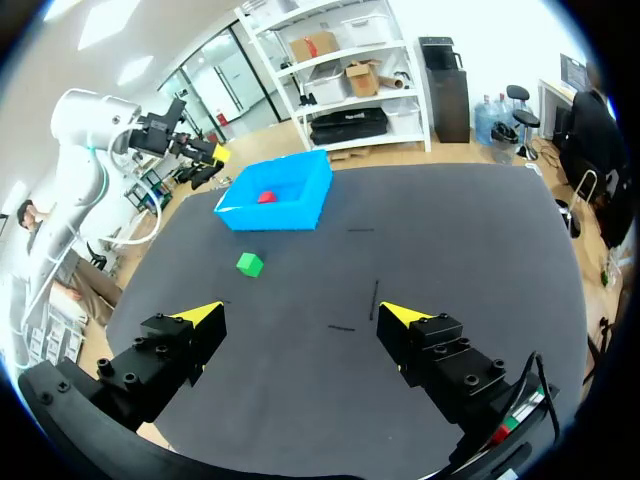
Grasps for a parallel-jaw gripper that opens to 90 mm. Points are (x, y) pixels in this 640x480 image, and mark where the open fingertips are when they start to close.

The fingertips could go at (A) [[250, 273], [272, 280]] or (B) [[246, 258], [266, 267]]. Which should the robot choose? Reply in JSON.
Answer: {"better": "B", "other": "finger_hits_object"}

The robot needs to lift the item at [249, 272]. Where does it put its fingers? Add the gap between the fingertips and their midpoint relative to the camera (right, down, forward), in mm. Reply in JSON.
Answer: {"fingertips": [[234, 278], [272, 255]], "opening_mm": 86, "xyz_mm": [-101, 62, 373]}

